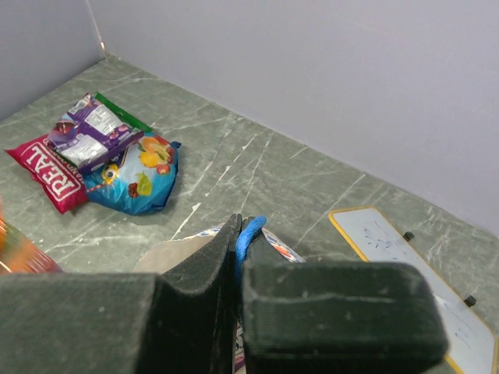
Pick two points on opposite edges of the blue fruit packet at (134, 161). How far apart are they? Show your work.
Actual size ≈ 16.7 cm
Edges: (117, 210), (146, 132)
Apparent size = √((146 - 117)² + (210 - 132)²) = 83 px
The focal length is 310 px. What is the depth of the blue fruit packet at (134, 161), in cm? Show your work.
Depth = focal length × actual size / apparent size = 310 × 16.7 / 83 = 62.4 cm
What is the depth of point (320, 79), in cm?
62.0
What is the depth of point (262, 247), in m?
0.11
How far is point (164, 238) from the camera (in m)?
0.57
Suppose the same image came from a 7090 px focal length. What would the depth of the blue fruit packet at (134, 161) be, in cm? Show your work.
Depth = focal length × actual size / apparent size = 7090 × 16.7 / 83 = 1426.5 cm
